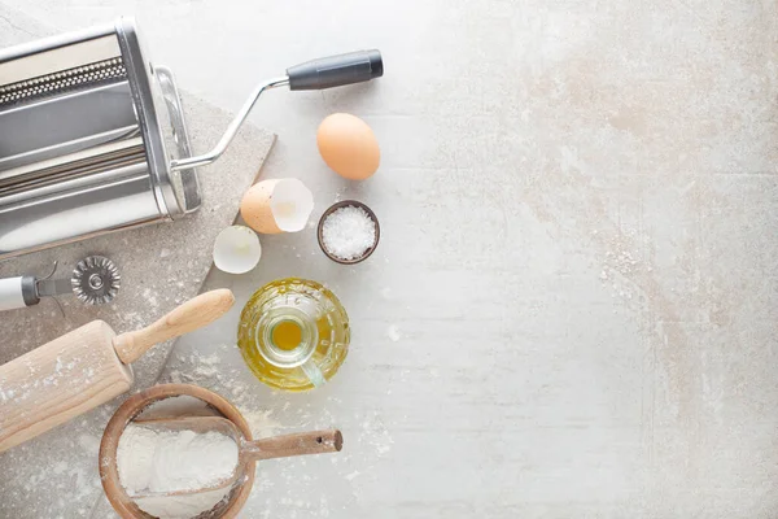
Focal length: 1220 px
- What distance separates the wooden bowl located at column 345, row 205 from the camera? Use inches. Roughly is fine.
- The camera is separated from the wooden bowl located at column 345, row 205 by 39in.
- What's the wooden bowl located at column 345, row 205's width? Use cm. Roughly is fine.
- Edge to edge, the wooden bowl located at column 345, row 205 spans 5cm.
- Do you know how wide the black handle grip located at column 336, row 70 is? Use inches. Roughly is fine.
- A gripper closing on the black handle grip located at column 336, row 70 needs an opening of about 1in.
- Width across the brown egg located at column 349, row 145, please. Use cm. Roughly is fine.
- The real-world width of the brown egg located at column 349, row 145 is close to 4cm.
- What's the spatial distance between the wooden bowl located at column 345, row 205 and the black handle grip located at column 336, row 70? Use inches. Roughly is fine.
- The estimated distance from the black handle grip located at column 336, row 70 to the wooden bowl located at column 345, row 205 is 4in.
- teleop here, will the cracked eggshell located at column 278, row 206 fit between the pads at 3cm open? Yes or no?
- no
